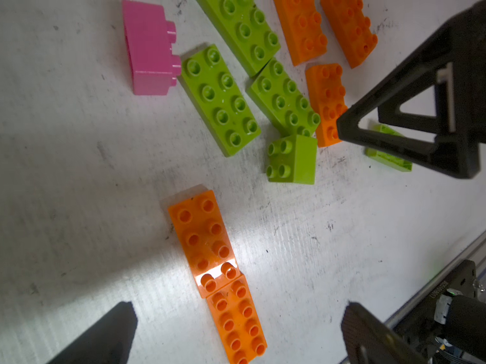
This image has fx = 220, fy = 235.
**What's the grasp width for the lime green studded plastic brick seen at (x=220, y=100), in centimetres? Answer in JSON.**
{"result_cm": 3.3}

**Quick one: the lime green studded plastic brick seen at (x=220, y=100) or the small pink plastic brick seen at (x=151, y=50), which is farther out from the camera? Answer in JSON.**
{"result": "lime green studded plastic brick"}

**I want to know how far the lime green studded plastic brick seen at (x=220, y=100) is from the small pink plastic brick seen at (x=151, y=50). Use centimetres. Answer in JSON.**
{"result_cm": 5.0}

